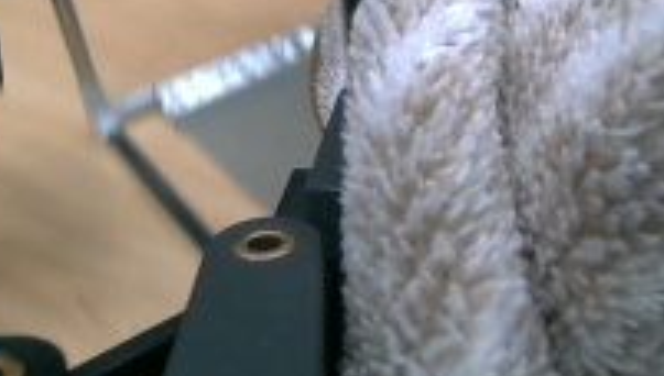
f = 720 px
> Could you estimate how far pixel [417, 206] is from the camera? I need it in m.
0.067
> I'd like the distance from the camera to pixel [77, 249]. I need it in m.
0.325
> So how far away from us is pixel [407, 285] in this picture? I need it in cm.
6.8
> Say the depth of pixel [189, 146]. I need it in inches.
14.6
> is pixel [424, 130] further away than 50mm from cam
Yes
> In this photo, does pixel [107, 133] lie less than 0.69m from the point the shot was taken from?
Yes
